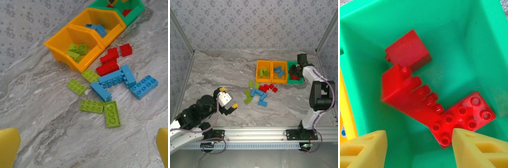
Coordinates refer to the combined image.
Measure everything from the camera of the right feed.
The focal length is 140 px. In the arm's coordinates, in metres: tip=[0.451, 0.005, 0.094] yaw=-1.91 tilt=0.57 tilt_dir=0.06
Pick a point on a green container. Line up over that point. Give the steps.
Green container: at (480, 42)
Where the gripper would land: (430, 122)
Offset right in the image ≈ 0.047 m
Offset up in the image ≈ 0.069 m
Image right, in the arm's axes = (cos(yaw), sin(yaw)) = (cos(-1.91), sin(-1.91)) = (-0.333, -0.943)
Image up, in the arm's axes = (-sin(yaw), cos(yaw)) = (0.943, -0.333)
Move = offset right · image right + offset up · image up = 0.047 · (-0.333, -0.943) + 0.069 · (0.943, -0.333) = (0.049, -0.067) m
Goal = tip + move = (0.451, 0.005) + (0.049, -0.067) = (0.500, -0.062) m
Distance to move = √(0.049² + (-0.067)²) = 0.083 m
Lined up already (within 0.02 m)? 0.083 ≥ 0.02, so no
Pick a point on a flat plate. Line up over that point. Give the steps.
Flat plate: at (466, 116)
Where the gripper would land: (430, 122)
Offset right in the image ≈ 0.035 m
Offset up in the image ≈ 0.005 m
Image right, in the arm's axes = (cos(yaw), sin(yaw)) = (cos(-1.91), sin(-1.91)) = (-0.333, -0.943)
Image up, in the arm's axes = (-sin(yaw), cos(yaw)) = (0.943, -0.333)
Move = offset right · image right + offset up · image up = 0.035 · (-0.333, -0.943) + 0.005 · (0.943, -0.333) = (-0.007, -0.035) m
Goal = tip + move = (0.451, 0.005) + (-0.007, -0.035) = (0.444, -0.030) m
Distance to move = √((-0.007)² + (-0.035)²) = 0.036 m
Lined up already (within 0.02 m)? 0.036 ≥ 0.02, so no
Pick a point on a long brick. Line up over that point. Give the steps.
Long brick: at (407, 94)
Where the gripper would land: (430, 122)
Offset right in the image ≈ -0.012 m
Offset up in the image ≈ 0.028 m
Image right, in the arm's axes = (cos(yaw), sin(yaw)) = (cos(-1.91), sin(-1.91)) = (-0.333, -0.943)
Image up, in the arm's axes = (-sin(yaw), cos(yaw)) = (0.943, -0.333)
Move = offset right · image right + offset up · image up = -0.012 · (-0.333, -0.943) + 0.028 · (0.943, -0.333) = (0.030, 0.002) m
Goal = tip + move = (0.451, 0.005) + (0.030, 0.002) = (0.481, 0.007) m
Distance to move = √(0.030² + 0.002²) = 0.030 m
Lined up already (within 0.02 m)? 0.030 ≥ 0.02, so no
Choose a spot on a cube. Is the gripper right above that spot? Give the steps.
Cube: at (408, 52)
Where the gripper would land: (430, 122)
Offset right in the image ≈ -0.019 m
Offset up in the image ≈ 0.071 m
Image right, in the arm's axes = (cos(yaw), sin(yaw)) = (cos(-1.91), sin(-1.91)) = (-0.333, -0.943)
Image up, in the arm's axes = (-sin(yaw), cos(yaw)) = (0.943, -0.333)
Move = offset right · image right + offset up · image up = -0.019 · (-0.333, -0.943) + 0.071 · (0.943, -0.333) = (0.073, -0.006) m
Goal = tip + move = (0.451, 0.005) + (0.073, -0.006) = (0.524, -0.001) m
Distance to move = √(0.073² + (-0.006)²) = 0.073 m
Lined up (within 0.02 m)? 0.073 ≥ 0.02, so no
